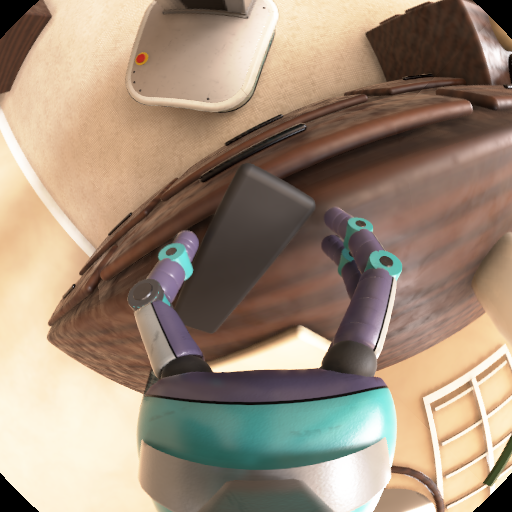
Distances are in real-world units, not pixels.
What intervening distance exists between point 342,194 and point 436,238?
112 millimetres

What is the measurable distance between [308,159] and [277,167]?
0.086ft

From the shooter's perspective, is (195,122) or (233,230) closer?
(233,230)

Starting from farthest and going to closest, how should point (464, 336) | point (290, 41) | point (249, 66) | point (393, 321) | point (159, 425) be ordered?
point (464, 336) → point (290, 41) → point (249, 66) → point (393, 321) → point (159, 425)

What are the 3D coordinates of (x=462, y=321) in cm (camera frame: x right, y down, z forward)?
(47.5, 15.1, 27.1)

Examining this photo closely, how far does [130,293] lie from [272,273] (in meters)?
0.106

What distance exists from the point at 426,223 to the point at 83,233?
63.71 inches

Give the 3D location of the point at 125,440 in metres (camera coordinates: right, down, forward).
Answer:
(-0.801, 1.132, 0.674)

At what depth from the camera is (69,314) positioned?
31.3 centimetres

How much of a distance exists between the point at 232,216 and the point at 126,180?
1042 mm

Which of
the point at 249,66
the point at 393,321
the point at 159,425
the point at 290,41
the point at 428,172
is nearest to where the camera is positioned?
the point at 159,425

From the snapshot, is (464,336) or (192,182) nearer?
(192,182)

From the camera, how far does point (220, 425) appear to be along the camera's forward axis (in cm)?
2.8

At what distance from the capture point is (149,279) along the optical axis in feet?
0.272

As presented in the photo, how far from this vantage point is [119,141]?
704 millimetres

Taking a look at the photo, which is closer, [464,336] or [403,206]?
[403,206]

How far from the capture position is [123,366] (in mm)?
378

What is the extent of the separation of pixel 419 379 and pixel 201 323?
1232 mm

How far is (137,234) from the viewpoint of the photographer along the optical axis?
242 mm

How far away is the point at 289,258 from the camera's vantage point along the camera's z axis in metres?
0.147

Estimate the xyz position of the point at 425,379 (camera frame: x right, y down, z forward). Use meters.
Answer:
(0.920, 0.670, 0.672)

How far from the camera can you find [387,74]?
1.545 ft

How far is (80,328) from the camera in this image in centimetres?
25.9
